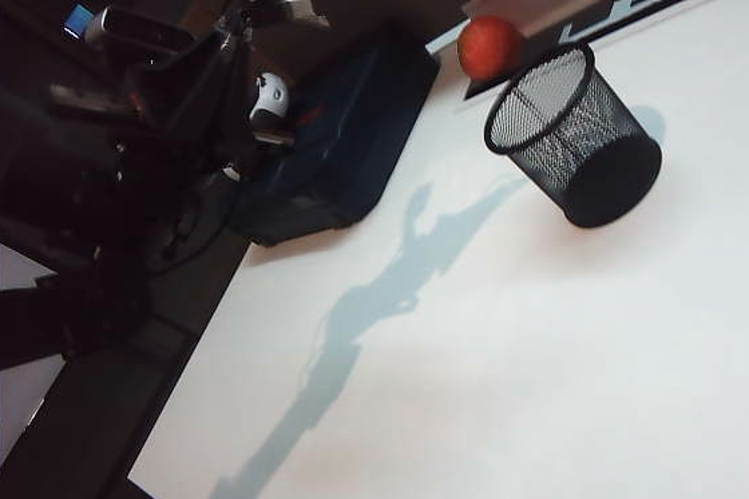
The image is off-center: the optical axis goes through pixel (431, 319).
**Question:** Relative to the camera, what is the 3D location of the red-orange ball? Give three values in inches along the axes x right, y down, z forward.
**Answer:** (2.6, -12.1, 26.6)

